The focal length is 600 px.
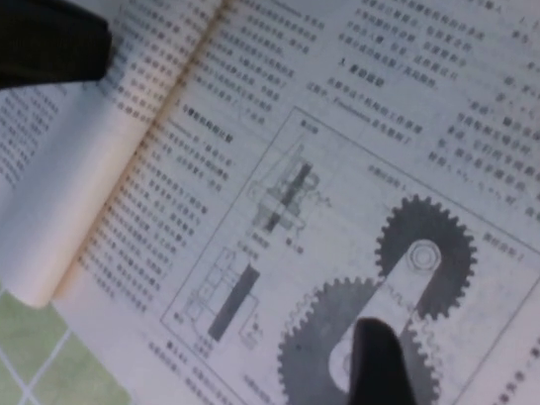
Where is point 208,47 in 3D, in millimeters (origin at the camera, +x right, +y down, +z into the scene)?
(-28, -70, 271)

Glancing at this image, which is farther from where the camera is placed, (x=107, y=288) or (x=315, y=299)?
(x=107, y=288)

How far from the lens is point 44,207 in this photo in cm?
26.5

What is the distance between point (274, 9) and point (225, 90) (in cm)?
4.1

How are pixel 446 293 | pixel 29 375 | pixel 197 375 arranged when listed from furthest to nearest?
pixel 29 375
pixel 197 375
pixel 446 293

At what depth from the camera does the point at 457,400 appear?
0.193 metres

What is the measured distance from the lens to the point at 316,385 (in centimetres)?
21.7

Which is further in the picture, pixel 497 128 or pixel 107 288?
pixel 107 288

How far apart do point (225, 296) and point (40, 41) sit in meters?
0.125

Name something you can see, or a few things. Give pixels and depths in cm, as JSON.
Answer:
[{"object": "gear drawing", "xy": [430, 258], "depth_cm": 20.8}]

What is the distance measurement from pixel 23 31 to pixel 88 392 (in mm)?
158

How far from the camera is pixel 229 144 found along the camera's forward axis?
0.254 meters

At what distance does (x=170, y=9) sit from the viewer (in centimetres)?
25.4

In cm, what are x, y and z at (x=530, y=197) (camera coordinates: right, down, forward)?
(8.5, -0.2, 19.8)

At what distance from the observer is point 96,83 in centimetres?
26.7

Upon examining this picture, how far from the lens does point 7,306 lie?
1.004 feet

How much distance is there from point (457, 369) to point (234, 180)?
0.112 metres

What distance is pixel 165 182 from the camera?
264mm
